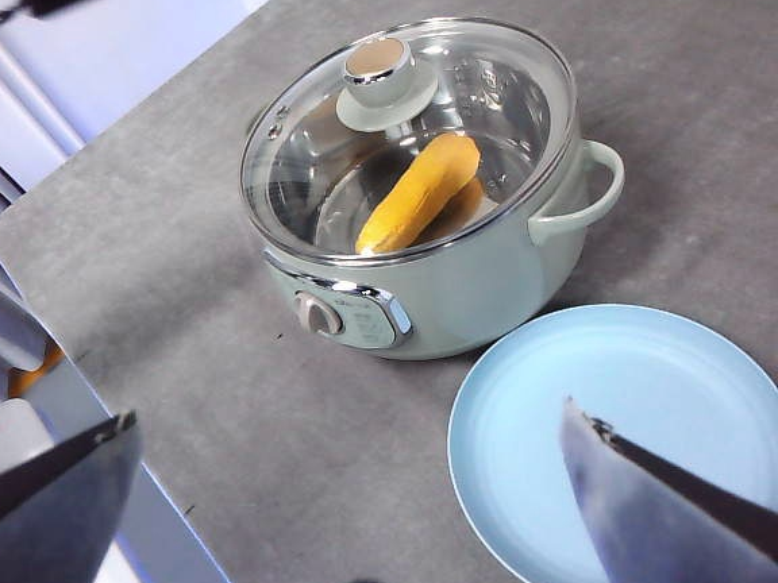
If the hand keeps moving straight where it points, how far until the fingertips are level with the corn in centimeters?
Estimated 34.8 centimeters.
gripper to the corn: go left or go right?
My answer: right.
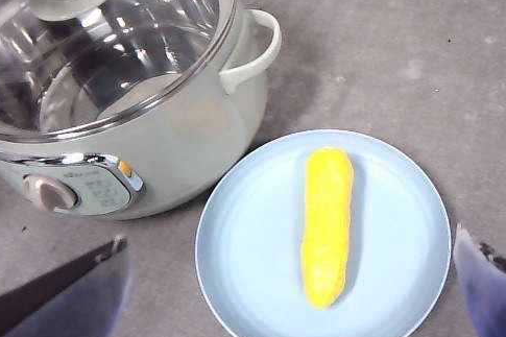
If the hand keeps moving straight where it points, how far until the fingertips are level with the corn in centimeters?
Estimated 20.0 centimeters.
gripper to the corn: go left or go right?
My answer: right.
